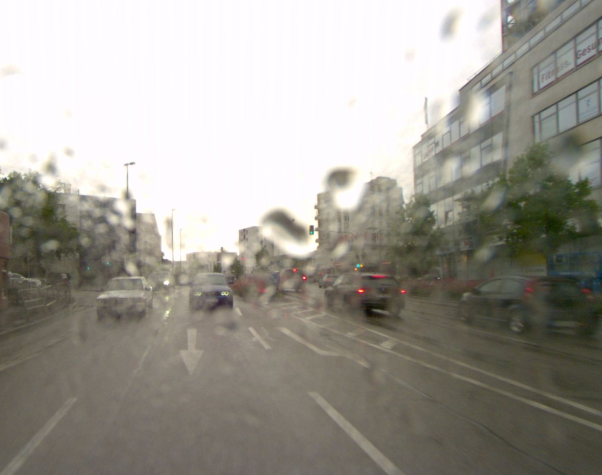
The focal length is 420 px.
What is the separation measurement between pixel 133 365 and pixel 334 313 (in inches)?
401

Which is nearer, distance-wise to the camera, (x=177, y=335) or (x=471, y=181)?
(x=177, y=335)

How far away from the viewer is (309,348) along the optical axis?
29.7 ft

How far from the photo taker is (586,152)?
32.9 metres

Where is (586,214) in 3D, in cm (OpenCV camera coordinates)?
(1497, -104, 2880)

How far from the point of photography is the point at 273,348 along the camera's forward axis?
8.84 meters

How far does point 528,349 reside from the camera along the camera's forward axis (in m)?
10.4

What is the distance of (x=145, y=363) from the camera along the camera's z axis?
7045 millimetres

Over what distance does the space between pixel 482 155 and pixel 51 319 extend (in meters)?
39.9

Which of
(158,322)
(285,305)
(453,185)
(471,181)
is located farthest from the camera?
(453,185)

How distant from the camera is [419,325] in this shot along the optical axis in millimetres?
13542

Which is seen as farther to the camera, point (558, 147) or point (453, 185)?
point (453, 185)

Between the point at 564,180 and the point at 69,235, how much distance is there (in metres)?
45.9

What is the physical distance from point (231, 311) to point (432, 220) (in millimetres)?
32913

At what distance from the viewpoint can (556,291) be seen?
1101cm

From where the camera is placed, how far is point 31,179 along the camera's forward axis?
45.7 meters

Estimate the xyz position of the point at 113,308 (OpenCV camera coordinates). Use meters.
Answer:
(-6.21, 2.31, 12.81)

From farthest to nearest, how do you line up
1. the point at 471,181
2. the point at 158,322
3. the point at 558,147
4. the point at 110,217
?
the point at 110,217 > the point at 471,181 > the point at 558,147 > the point at 158,322

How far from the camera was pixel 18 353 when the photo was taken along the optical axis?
7492 millimetres

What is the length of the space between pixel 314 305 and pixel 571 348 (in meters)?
10.7

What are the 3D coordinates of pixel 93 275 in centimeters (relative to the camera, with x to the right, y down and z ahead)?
(-3148, 561, 5838)

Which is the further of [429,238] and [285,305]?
[429,238]

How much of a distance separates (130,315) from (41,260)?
50.3 metres
